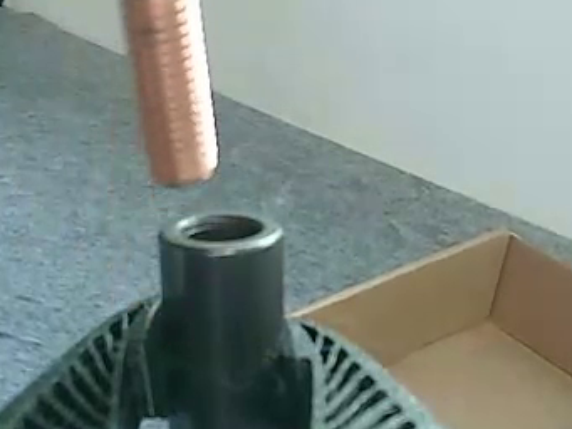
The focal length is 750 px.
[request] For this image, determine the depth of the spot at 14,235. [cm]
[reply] Around 39.1 centimetres
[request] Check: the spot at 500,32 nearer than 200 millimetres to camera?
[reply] No
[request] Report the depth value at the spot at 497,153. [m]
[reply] Around 0.483 metres
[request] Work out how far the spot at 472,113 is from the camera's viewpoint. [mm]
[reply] Around 484 millimetres
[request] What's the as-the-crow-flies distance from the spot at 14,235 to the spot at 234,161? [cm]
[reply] Around 16.3 centimetres
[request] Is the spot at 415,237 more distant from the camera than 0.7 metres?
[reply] No
